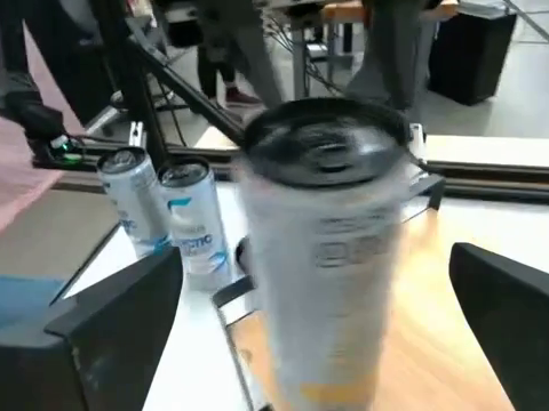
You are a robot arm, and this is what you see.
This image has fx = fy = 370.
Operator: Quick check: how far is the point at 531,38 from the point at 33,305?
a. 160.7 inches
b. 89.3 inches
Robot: a.
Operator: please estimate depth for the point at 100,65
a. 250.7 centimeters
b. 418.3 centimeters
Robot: a.
